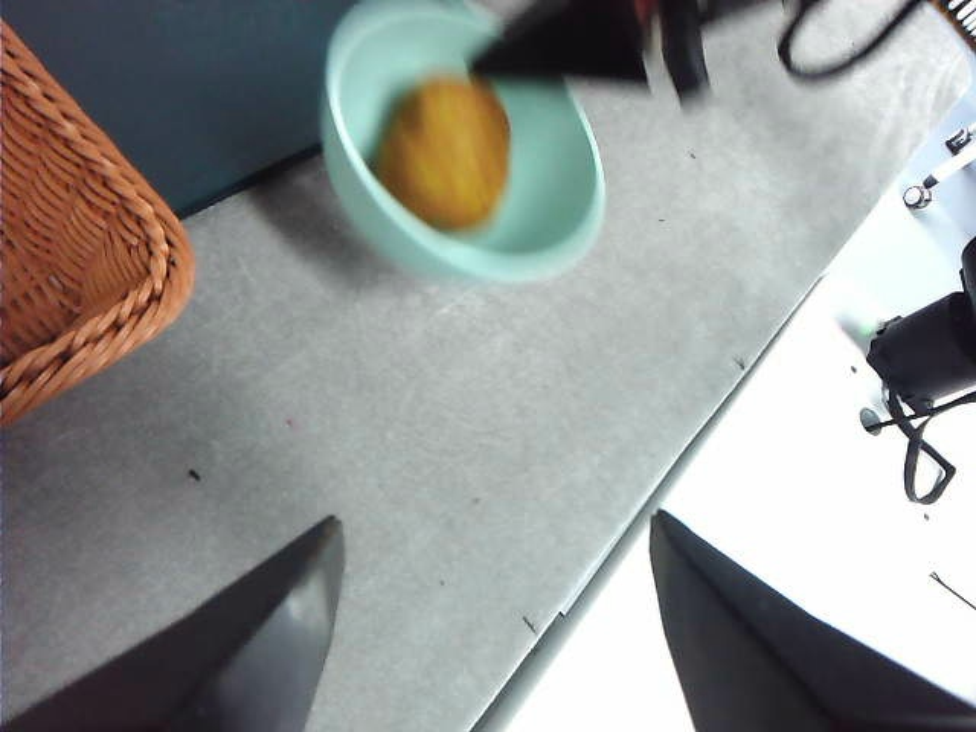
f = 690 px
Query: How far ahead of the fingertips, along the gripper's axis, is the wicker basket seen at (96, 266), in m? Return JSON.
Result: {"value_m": 0.15}
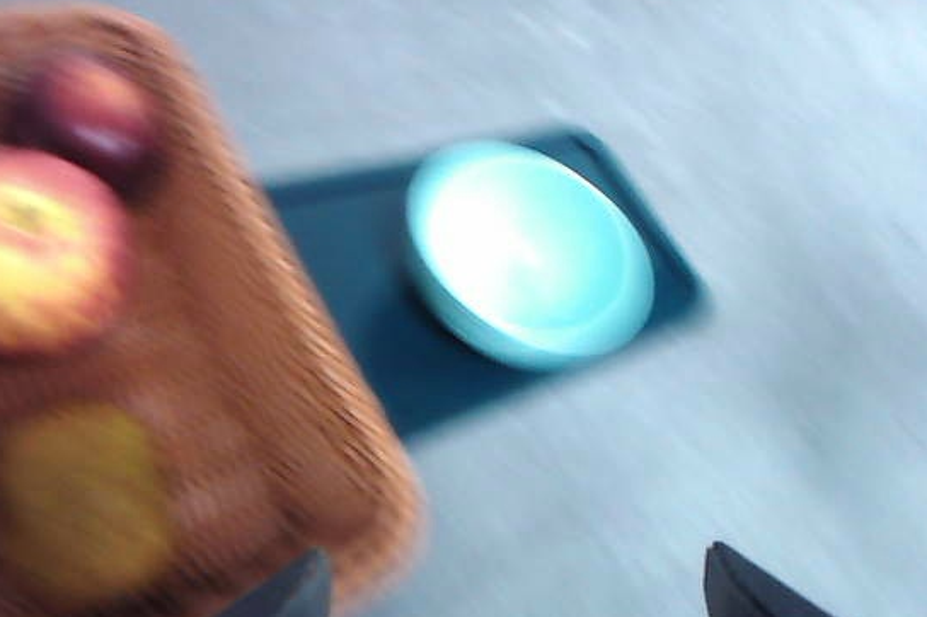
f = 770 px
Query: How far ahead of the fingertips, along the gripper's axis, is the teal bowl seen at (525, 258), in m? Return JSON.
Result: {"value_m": 0.33}
